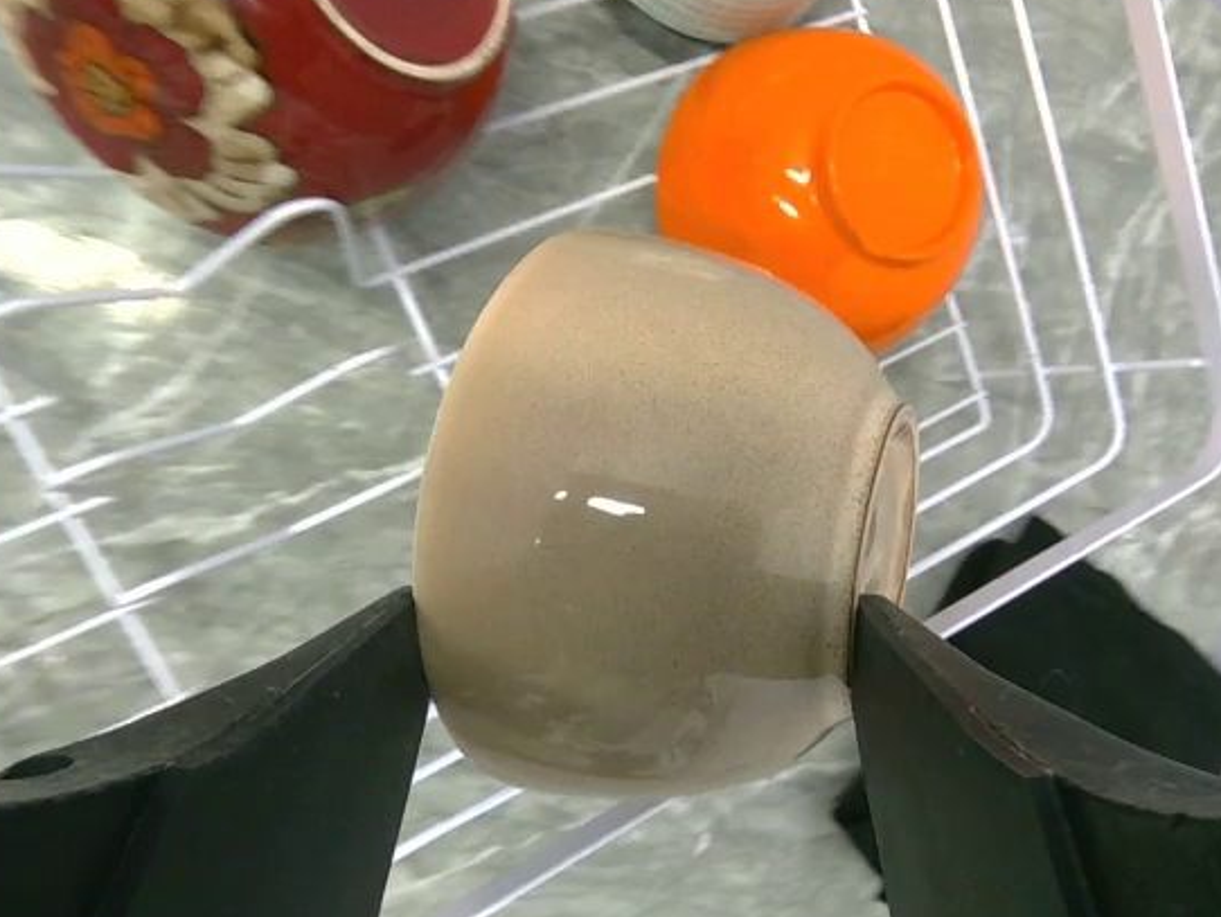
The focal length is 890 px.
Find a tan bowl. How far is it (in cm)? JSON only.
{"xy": [670, 478], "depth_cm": 13.0}
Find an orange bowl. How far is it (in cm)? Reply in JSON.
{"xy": [821, 156], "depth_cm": 25.5}
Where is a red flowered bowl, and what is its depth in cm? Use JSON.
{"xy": [244, 88], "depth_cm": 17.4}
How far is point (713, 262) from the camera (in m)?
0.15
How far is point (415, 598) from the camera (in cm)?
13.7
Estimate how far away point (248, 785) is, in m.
0.09
